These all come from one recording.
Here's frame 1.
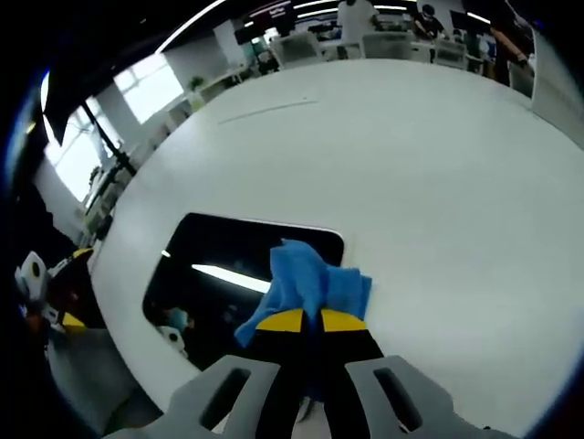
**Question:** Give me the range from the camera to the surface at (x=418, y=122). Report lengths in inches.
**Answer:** 9.2

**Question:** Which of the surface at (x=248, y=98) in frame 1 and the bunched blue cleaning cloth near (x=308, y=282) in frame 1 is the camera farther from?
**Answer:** surface at (x=248, y=98) in frame 1

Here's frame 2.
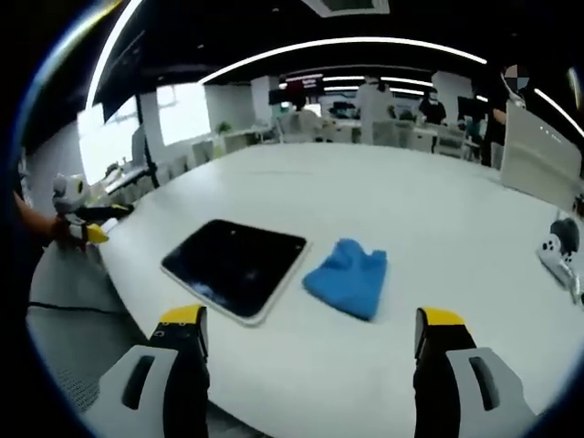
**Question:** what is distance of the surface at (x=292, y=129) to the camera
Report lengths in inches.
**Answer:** 85.3

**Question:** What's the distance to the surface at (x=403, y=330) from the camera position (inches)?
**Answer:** 6.3

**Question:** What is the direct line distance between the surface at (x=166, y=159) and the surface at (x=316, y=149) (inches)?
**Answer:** 183.2

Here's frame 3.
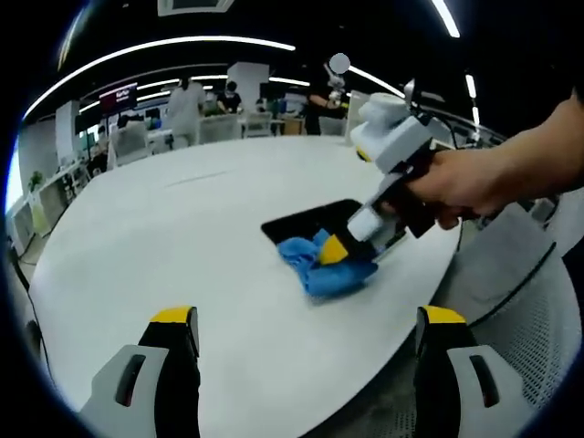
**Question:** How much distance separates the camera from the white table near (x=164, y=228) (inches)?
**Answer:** 11.3

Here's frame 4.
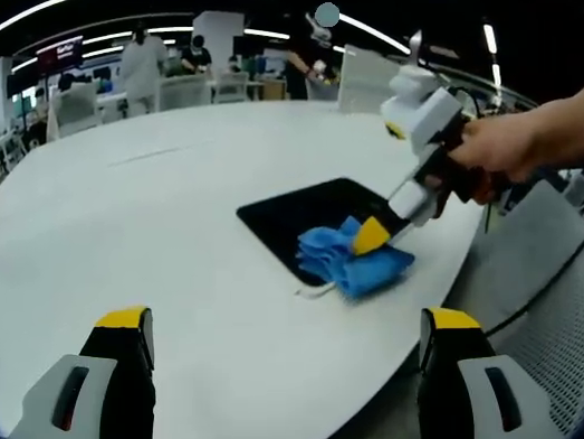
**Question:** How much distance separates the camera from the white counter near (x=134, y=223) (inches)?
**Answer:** 10.6

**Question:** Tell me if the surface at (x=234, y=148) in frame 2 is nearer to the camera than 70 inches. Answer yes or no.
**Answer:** no

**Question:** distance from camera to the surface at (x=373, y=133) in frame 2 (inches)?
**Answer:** 64.3

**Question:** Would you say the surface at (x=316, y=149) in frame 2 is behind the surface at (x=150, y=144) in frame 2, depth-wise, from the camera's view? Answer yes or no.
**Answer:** no

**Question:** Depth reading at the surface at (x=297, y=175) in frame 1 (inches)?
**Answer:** 8.9

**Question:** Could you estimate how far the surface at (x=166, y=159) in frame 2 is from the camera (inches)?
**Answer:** 147.9

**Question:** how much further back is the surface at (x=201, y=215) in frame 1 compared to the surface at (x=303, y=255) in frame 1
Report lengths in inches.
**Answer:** 4.0

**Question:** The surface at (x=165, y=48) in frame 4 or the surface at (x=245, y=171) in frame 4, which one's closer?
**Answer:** surface at (x=245, y=171) in frame 4

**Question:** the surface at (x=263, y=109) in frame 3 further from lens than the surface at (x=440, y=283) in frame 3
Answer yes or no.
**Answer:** yes

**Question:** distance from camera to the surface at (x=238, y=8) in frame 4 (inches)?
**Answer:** 154.5

